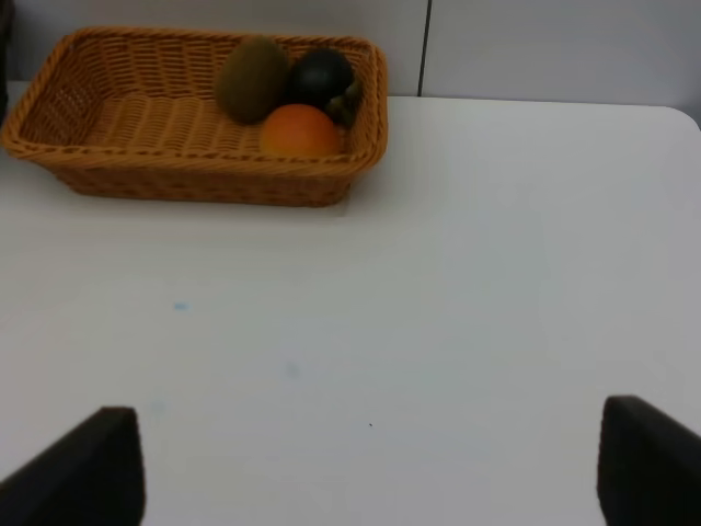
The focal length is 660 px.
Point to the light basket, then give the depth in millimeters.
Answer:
(66, 122), 653 millimeters

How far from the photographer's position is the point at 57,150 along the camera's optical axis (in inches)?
22.01

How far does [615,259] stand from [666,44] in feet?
0.891

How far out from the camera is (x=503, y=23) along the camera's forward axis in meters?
0.680

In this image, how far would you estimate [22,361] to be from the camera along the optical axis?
48.8 cm

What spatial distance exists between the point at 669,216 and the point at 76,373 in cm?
52.0

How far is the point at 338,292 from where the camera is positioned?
21.20 inches

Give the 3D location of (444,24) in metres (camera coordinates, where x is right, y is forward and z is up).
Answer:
(0.099, 0.685, 0.250)

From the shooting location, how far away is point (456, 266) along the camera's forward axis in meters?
0.559

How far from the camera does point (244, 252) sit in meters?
0.567

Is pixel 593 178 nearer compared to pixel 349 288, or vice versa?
pixel 349 288

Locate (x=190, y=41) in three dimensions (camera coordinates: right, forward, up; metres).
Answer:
(-0.165, 0.696, 0.237)

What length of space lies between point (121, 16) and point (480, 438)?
56.6 cm

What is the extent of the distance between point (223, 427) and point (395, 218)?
0.249 meters

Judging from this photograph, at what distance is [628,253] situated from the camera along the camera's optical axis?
1.878 feet

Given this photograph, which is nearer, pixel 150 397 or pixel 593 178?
pixel 150 397

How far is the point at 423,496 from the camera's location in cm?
42.2

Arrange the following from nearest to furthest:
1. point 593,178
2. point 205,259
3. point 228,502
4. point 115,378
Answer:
point 228,502, point 115,378, point 205,259, point 593,178
